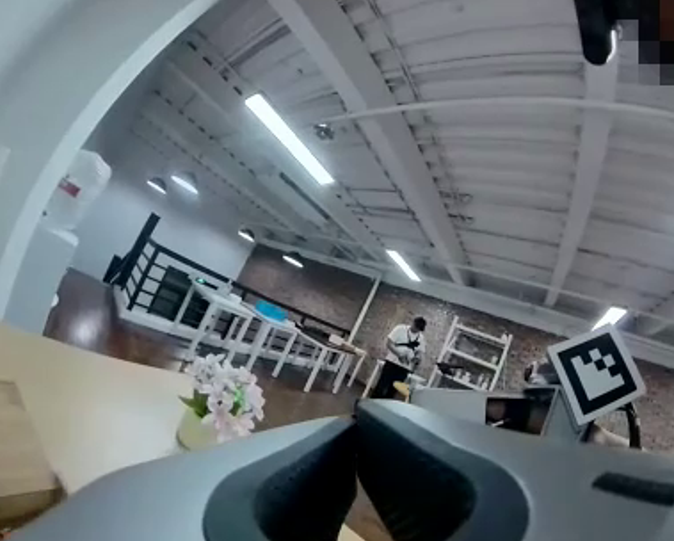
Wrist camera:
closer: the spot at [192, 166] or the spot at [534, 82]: The spot at [534, 82]
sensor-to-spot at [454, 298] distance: 14 feet
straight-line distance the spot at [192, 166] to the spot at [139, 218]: 4 feet
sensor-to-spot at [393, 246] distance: 14 feet
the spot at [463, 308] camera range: 13 feet
